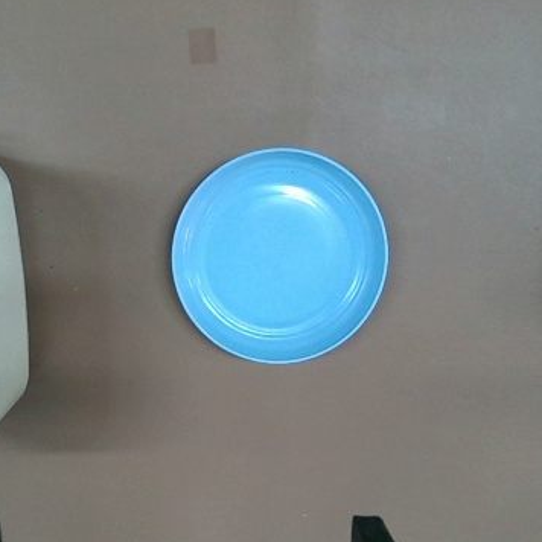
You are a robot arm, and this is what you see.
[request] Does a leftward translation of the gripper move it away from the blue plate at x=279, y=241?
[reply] Yes.
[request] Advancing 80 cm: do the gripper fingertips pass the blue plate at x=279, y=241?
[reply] Yes.
